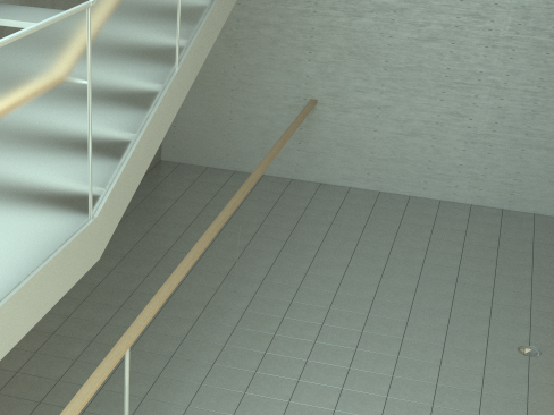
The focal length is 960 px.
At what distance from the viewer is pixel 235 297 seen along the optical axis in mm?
8272

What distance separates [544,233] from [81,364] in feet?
17.5

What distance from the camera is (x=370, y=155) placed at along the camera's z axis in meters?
11.0

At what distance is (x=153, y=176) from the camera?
1099 cm

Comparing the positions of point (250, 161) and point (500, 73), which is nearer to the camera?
point (500, 73)

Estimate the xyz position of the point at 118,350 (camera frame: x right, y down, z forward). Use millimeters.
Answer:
(-889, 781, 5439)

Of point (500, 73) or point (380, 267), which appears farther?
point (500, 73)

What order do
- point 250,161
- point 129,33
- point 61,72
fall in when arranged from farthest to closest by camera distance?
point 250,161, point 129,33, point 61,72

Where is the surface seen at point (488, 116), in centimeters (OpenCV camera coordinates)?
(210, -83, 1065)

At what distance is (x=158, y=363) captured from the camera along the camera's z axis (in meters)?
7.08

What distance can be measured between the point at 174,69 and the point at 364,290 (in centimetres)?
316

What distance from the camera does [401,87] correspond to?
1074cm

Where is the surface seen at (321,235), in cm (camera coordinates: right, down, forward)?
(43, 28, 977)

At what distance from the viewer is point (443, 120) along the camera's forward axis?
10748 mm

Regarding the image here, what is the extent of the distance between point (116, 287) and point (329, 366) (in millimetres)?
2079

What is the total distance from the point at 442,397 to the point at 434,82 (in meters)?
4.44

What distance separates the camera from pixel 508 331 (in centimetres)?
811

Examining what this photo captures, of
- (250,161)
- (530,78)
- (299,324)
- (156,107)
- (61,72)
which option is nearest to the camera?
(61,72)

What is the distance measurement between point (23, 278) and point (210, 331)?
11.3ft

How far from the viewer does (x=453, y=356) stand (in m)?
7.61

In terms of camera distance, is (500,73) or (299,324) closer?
(299,324)

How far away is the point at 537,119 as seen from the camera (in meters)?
10.6

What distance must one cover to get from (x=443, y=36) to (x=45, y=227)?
6.75 meters
